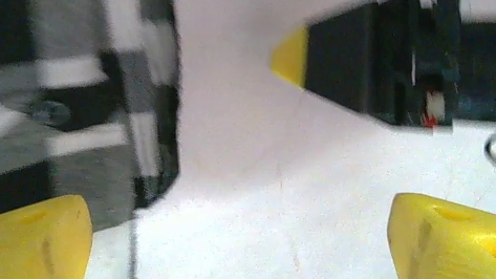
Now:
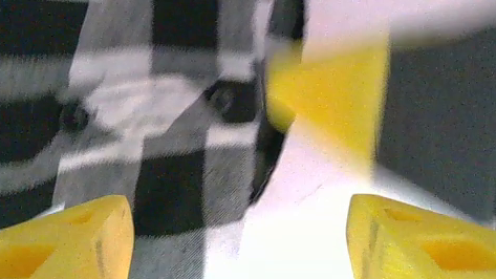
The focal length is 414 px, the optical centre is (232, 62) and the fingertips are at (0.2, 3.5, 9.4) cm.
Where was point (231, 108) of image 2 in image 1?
[71, 116]
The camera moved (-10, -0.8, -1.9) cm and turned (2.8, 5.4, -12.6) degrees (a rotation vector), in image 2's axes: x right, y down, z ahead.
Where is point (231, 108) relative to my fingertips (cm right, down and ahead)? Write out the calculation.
In image 1: (71, 116)
Lens distortion: small
With the camera's turn undone = (71, 116) rotated by (-2.8, -5.4, 12.6) degrees = (13, 97)
Parallax in x = 13 − 231 = -218 px
Pixels from centre = 13 − 232 = -219 px
Depth = (focal length × move right − pixels from centre × move ahead) ÷ parallax = (414 × (-10) − (-219) × (-1.9)) ÷ (-218) = (-4140 − 416.1) ÷ (-218) = -4556.1 ÷ (-218) = 20.9 cm
Right of the camera = (x − centre x) × depth ÷ focal length = (231 − 232) × 20.9 ÷ 414 = -0.1 cm
Down from the camera = (y − centre y) × depth ÷ focal length = (108 − 62) × 20.9 ÷ 414 = 2.3 cm
From the fingertips = (right, down, depth) − fingertips = (-0.1, 2.3, 20.9) − (0.2, 3.5, 9.4) = (-0.3, -1.2, 11.5) cm
Between the fingers? no
